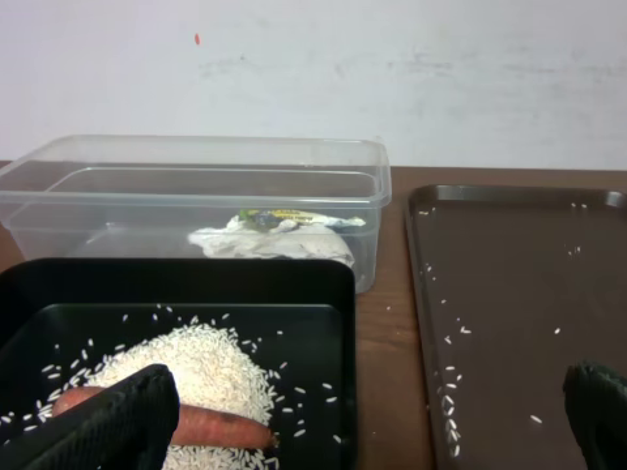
Determine the lateral and vertical displacement of the end effector required to align it with the carrot in the gripper frame. Measure in meters.
Left: 0.089 metres; down: 0.132 metres
How far do the fingertips need to slide left or right to match up with the black tray at x=56, y=302? Measure in meters.
Left: 0.256 metres
If the end effector travels 0.062 metres straight along where it's pointed, does it stop short of the rice at x=218, y=379?
Yep
Distance from the jaw tips to the black tray at x=56, y=302 along the approach axis? Measure in meters.
0.214 metres
What side-to-side motion aligns the claw with the rice at x=218, y=379? Measure in meters.
Left: 0.102 metres
